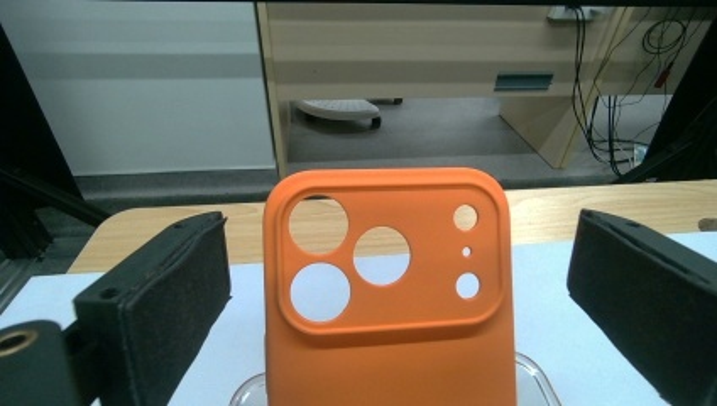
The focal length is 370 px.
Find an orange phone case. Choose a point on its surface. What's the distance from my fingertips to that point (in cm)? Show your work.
Where the fingertips would meet: at (390, 226), depth ≈ 11.4 cm
Orange phone case: at (393, 296), depth ≈ 10.7 cm
Forward = object depth - fingertip depth = 10.7 - 11.4 = -0.7 cm
Right of the fingertips ≈ 0.0 cm
Down from the fingertips ≈ 2.0 cm
Straight-line distance = √(forward² + right² + down²) = √((-0.7)² + 0.0² + 2.0²) = 2.1 cm
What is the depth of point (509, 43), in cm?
123.8
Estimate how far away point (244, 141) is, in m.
1.313
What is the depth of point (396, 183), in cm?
10.5
